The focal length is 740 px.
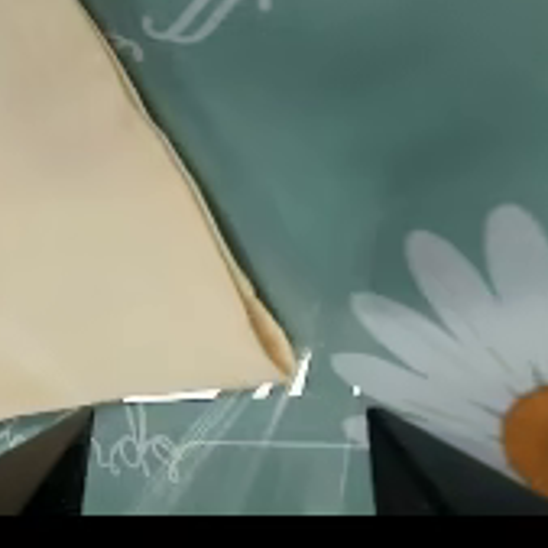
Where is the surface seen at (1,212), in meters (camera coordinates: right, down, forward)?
(-0.080, -0.018, 0.213)

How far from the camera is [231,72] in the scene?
158 millimetres

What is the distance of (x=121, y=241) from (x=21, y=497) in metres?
0.079

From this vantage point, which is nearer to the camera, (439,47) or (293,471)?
(439,47)

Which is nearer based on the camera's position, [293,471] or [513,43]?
[513,43]

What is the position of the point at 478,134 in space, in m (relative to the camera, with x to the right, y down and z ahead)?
(0.038, -0.026, 0.140)

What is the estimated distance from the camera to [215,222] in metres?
0.180

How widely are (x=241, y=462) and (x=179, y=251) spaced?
0.073 metres

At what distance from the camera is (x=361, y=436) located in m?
0.193

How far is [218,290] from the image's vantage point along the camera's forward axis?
190 mm

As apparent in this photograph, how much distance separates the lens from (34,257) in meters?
0.218

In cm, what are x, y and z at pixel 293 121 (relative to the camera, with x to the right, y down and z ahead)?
(0.4, -3.2, 15.7)

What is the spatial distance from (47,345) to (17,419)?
0.055 metres

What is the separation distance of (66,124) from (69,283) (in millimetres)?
52

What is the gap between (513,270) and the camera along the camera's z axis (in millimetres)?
151

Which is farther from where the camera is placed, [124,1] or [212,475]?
[212,475]

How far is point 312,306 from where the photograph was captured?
179mm

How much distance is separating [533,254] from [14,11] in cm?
12.8

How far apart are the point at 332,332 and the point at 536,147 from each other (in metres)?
0.066

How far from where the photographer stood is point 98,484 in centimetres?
27.1

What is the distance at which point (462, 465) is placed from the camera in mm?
158
